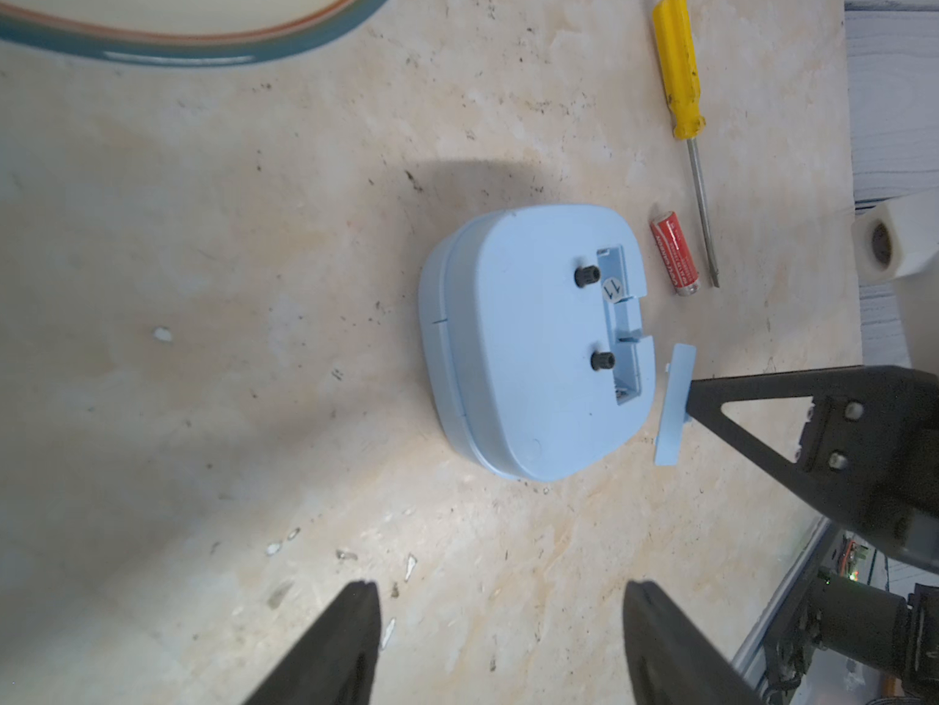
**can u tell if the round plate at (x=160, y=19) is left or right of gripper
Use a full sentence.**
Relative to the end effector, the round plate at (x=160, y=19) falls on the left.

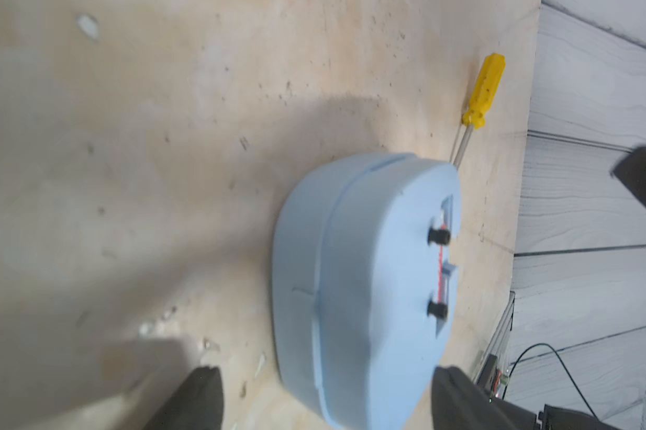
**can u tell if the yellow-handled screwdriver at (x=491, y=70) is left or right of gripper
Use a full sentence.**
Relative to the end effector, the yellow-handled screwdriver at (x=491, y=70) falls on the right.

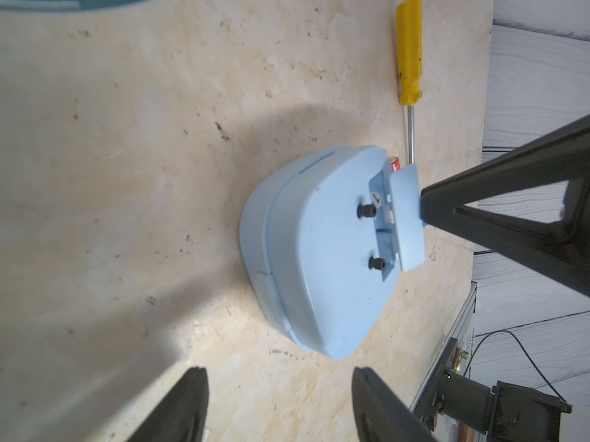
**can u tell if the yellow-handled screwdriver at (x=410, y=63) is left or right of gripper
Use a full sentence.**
Relative to the end effector, the yellow-handled screwdriver at (x=410, y=63) falls on the right.

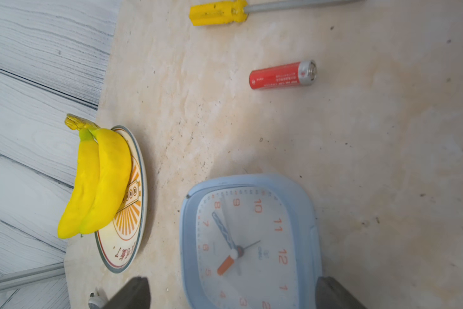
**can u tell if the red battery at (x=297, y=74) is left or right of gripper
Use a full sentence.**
Relative to the end effector, the red battery at (x=297, y=74) falls on the right.

